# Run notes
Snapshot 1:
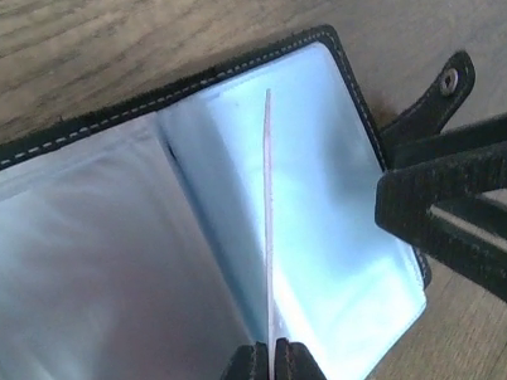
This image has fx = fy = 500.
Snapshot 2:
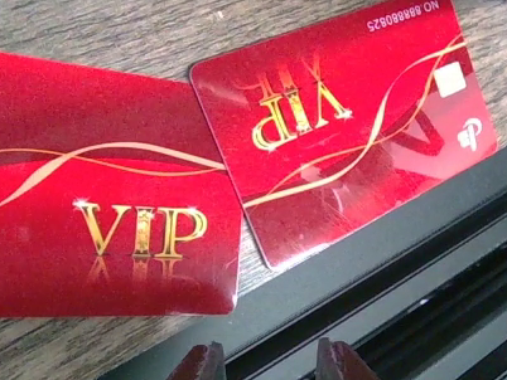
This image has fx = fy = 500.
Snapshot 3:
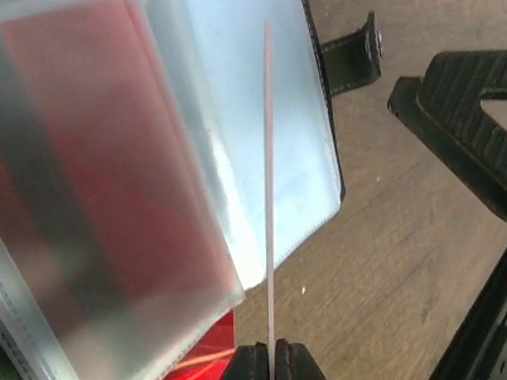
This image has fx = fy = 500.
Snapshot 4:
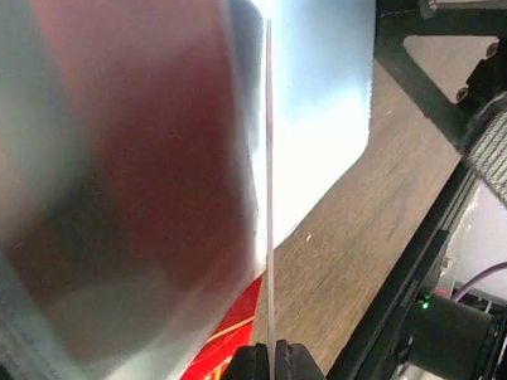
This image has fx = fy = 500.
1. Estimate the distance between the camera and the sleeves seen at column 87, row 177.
0.076 metres
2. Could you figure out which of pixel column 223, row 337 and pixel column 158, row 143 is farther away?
pixel column 223, row 337
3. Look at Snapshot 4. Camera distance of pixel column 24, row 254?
0.072 metres
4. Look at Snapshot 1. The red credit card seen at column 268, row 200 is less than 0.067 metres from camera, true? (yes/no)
no
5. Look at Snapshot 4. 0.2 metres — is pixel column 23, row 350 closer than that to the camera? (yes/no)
yes
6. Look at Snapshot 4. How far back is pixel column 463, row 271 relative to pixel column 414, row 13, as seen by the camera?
0.563 metres
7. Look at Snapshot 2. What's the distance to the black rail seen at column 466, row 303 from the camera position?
0.149 metres
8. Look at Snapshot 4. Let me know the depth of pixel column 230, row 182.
0.109 metres
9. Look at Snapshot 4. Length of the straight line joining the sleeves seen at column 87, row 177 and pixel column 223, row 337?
0.089 metres
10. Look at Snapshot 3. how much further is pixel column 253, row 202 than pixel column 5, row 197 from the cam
0.055 metres
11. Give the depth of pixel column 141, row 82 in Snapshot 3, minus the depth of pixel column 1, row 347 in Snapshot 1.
0.022 metres
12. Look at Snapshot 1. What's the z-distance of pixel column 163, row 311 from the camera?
0.122 metres
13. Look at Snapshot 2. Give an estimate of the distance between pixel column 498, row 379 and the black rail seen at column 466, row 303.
0.025 metres
